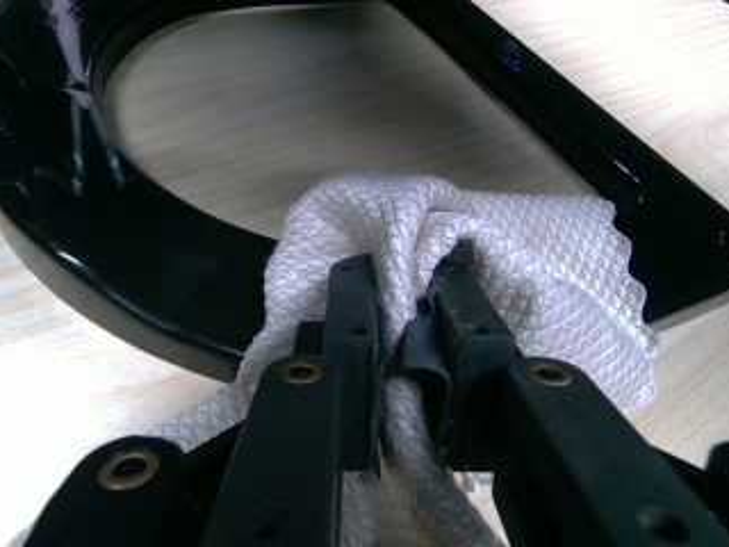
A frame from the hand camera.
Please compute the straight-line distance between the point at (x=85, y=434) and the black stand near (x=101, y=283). 3.4 cm
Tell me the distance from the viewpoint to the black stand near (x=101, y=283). 9.6 cm
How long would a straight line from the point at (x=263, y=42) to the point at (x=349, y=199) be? 15.1 cm
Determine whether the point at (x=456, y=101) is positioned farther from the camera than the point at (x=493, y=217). yes
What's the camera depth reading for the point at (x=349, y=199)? 11.0 cm
